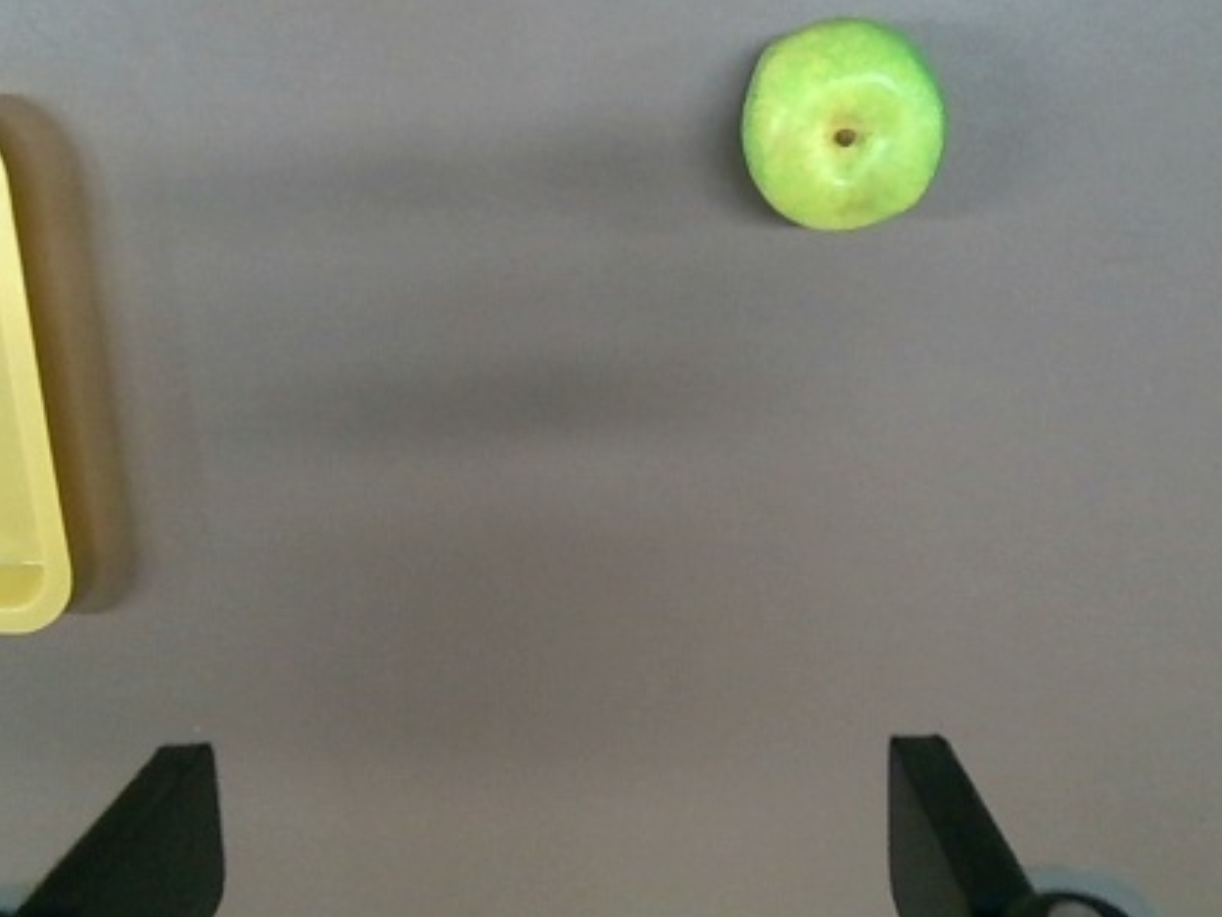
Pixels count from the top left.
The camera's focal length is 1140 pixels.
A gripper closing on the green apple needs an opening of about 2.8 inches.
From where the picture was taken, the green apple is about 16.1 inches away.
